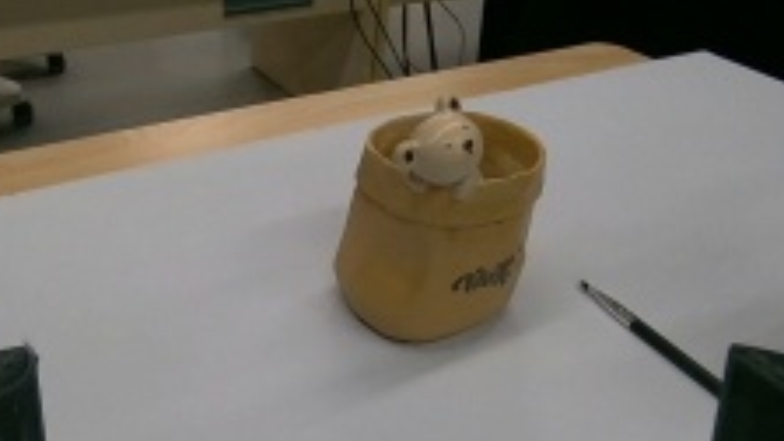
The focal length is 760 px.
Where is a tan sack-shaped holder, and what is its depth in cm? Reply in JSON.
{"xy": [428, 260], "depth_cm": 30.7}
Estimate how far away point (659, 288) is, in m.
0.377
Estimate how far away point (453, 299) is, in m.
0.319
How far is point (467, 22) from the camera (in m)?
2.038
